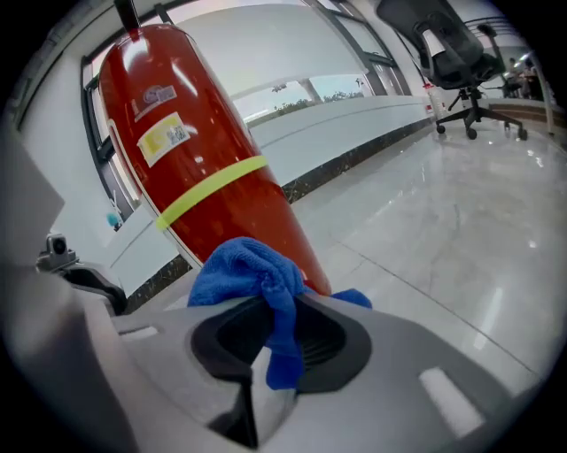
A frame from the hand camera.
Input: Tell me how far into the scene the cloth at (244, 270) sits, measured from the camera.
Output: roughly 8.9 centimetres
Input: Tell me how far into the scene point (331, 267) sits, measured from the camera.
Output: roughly 22.1 centimetres
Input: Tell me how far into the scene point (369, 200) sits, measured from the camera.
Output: roughly 33.2 centimetres
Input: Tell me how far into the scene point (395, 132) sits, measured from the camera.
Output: roughly 72.7 centimetres
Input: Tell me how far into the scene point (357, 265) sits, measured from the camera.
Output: roughly 19.6 centimetres
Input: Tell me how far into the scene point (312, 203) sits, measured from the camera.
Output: roughly 51.9 centimetres
